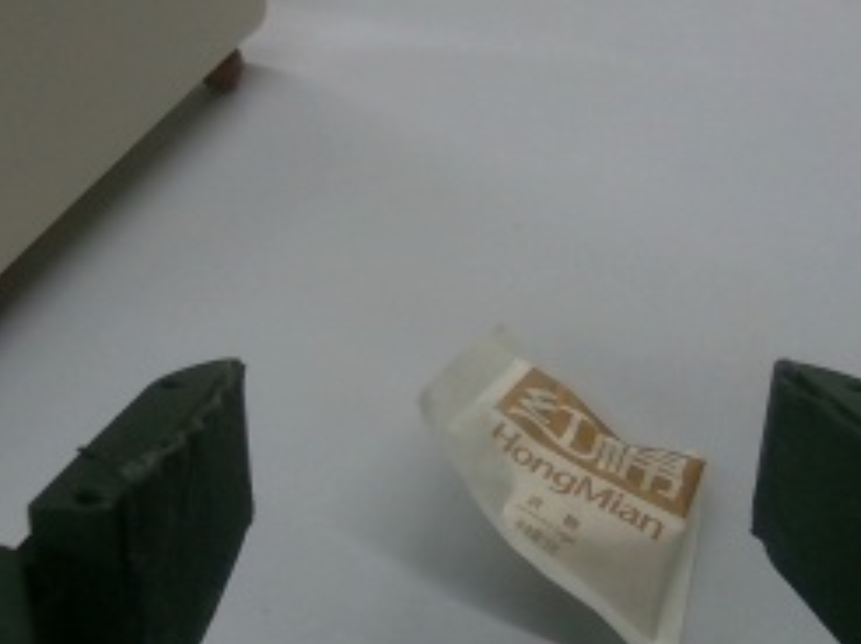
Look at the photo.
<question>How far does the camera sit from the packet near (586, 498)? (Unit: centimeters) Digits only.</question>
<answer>14.8</answer>
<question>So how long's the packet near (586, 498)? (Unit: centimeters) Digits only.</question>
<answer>6.2</answer>
